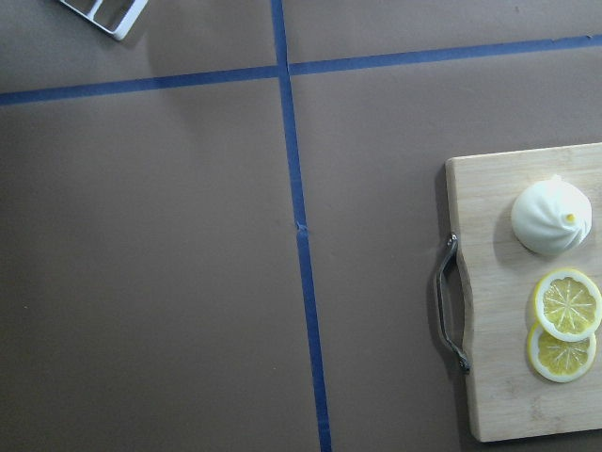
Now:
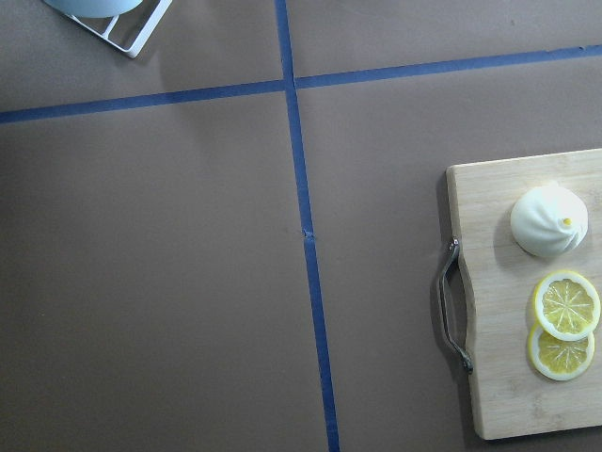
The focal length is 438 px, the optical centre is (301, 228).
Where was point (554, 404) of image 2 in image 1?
[553, 406]
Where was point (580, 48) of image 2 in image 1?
[587, 37]
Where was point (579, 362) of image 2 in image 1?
[580, 363]
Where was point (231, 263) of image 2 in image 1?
[221, 256]
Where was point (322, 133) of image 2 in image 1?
[316, 122]
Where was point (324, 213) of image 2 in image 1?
[317, 205]
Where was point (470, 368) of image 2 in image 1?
[467, 368]
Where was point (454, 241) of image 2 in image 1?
[453, 237]
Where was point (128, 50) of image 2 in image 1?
[114, 32]
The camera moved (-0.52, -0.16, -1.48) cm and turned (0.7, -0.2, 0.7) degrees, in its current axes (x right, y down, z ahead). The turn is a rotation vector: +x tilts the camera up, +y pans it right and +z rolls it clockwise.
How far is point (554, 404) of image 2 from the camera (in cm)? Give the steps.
In image 1: (553, 406)
Lens distortion: small
Without the rotation = (553, 406) rotated by (-0.7, 0.2, -0.7) degrees = (559, 410)
Disparity in y = 410 - 404 = 6 px, too small to triangulate
Depth: about 37.1 cm
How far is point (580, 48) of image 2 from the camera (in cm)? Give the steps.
In image 1: (587, 37)
Lens distortion: small
Without the rotation = (587, 37) rotated by (-0.7, 0.2, -0.7) degrees = (585, 39)
Disparity in y = 39 - 48 = -9 px, too small to triangulate
Depth: about 39.1 cm
